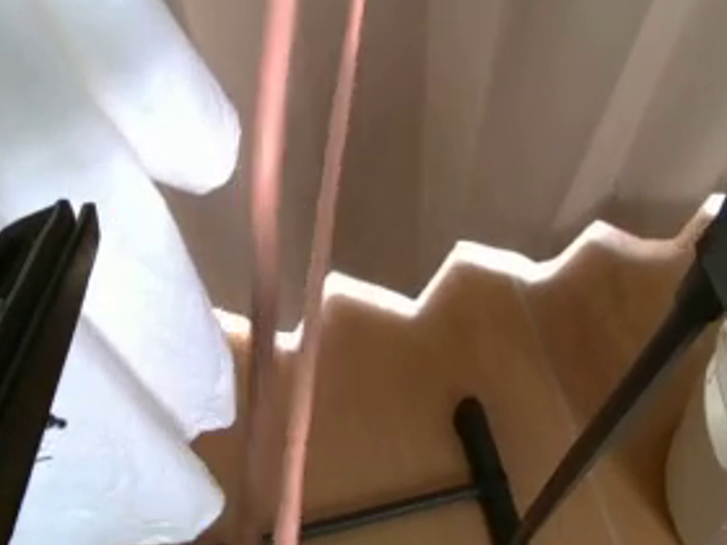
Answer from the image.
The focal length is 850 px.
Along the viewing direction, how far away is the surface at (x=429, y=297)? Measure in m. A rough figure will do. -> 1.27 meters
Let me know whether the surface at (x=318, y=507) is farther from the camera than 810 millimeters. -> yep
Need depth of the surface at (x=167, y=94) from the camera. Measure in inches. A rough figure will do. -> 17 inches
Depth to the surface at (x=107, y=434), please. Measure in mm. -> 570 millimeters
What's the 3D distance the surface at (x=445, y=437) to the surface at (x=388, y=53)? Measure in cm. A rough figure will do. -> 56 centimeters
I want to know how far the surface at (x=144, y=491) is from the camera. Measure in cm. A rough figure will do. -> 67 centimeters
